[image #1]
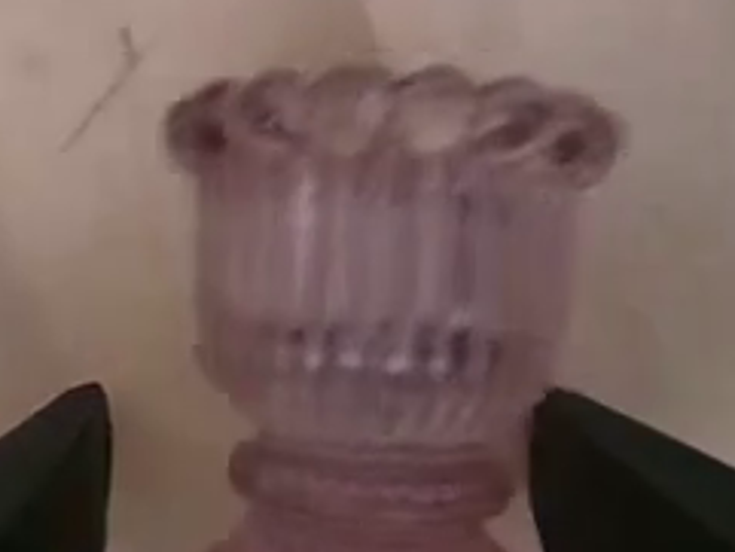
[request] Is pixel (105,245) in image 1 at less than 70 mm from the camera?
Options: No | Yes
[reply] No
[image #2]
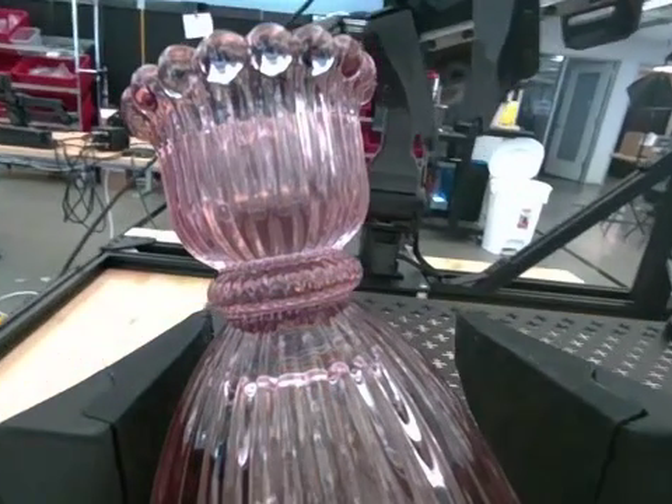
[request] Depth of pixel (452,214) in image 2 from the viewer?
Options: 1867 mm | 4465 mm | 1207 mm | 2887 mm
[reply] 4465 mm
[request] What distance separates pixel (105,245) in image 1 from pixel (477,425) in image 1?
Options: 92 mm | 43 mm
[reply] 43 mm
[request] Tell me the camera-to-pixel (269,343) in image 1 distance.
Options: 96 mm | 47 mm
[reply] 96 mm
